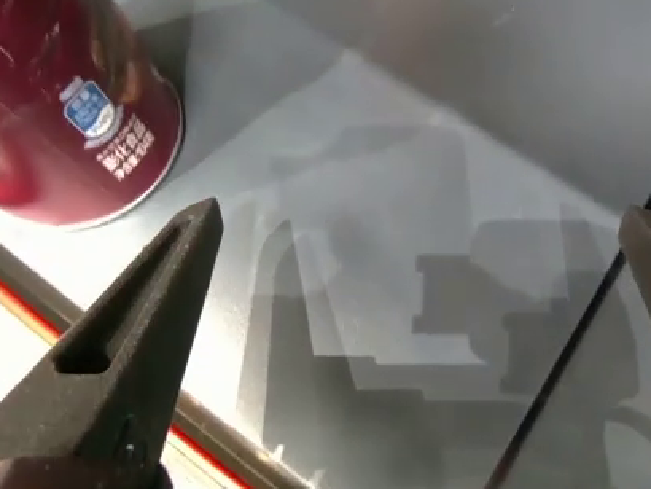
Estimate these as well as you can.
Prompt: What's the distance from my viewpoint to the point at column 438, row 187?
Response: about 18.4 cm

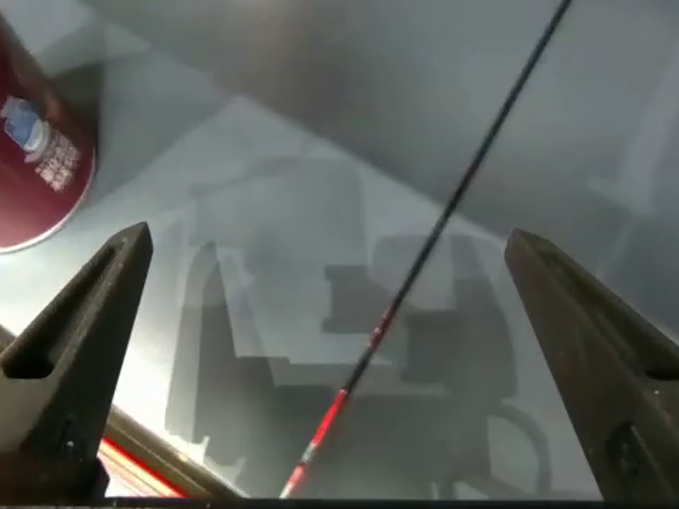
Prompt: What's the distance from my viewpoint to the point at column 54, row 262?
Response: about 17.1 cm

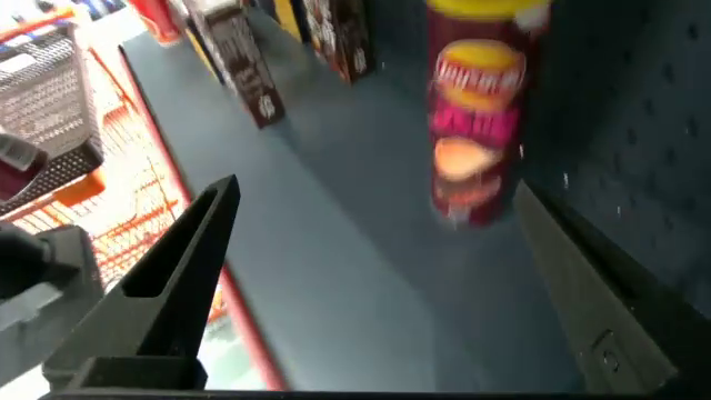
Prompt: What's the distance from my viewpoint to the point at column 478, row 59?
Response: about 21.4 cm

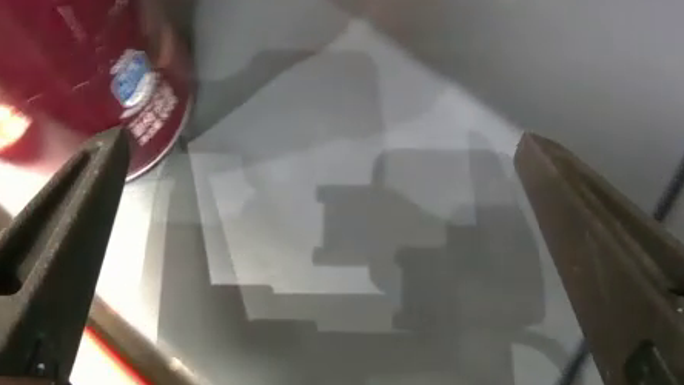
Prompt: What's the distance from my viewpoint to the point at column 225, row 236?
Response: about 16.5 cm

